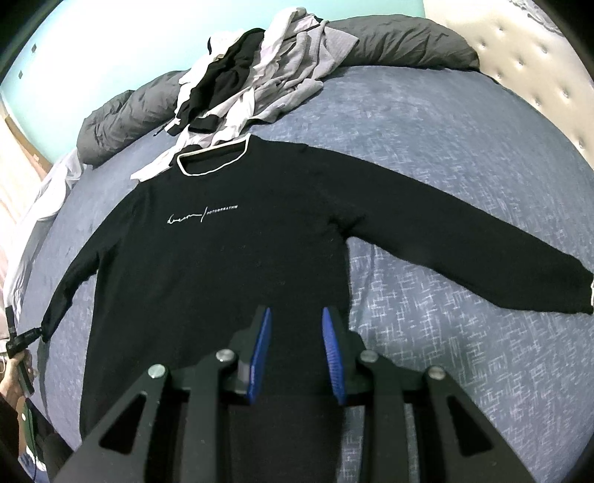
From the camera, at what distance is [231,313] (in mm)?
235

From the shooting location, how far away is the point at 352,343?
8.8 cm

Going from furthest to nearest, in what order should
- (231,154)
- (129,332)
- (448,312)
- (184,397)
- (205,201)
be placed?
(231,154) → (205,201) → (129,332) → (448,312) → (184,397)

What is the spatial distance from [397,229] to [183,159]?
1.436 ft

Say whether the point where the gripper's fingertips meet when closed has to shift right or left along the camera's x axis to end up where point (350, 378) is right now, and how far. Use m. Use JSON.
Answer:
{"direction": "right", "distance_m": 0.018}

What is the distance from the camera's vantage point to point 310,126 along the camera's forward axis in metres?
0.407

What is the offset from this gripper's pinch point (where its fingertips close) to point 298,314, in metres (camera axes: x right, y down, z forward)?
(0.001, 0.023, 0.092)

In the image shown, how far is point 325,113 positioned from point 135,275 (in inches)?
19.19

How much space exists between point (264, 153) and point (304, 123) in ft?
0.444

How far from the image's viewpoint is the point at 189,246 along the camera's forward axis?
0.300m

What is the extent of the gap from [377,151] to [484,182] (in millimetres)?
183

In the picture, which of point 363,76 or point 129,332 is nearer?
point 129,332

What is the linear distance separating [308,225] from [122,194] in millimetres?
543

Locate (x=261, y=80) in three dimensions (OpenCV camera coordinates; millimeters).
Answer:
(-92, -456, 466)

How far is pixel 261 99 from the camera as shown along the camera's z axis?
0.463m

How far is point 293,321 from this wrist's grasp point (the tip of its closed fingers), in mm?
94

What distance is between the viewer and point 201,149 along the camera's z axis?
1.381ft

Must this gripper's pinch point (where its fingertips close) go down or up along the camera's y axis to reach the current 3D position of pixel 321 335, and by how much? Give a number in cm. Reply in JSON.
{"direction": "down", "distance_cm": 4.0}

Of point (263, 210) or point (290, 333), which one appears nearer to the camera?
point (290, 333)

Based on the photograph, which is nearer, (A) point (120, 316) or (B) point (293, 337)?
(B) point (293, 337)

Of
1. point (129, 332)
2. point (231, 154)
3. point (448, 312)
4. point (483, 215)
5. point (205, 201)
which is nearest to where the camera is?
point (448, 312)

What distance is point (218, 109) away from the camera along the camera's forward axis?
0.427 metres

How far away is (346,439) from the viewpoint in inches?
5.75

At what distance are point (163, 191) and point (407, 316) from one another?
461 mm

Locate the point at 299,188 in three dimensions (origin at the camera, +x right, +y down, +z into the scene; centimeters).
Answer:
(0.3, -8.6, 29.0)

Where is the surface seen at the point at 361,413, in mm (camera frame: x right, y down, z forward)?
(56, 139, 158)

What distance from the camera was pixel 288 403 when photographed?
0.175m
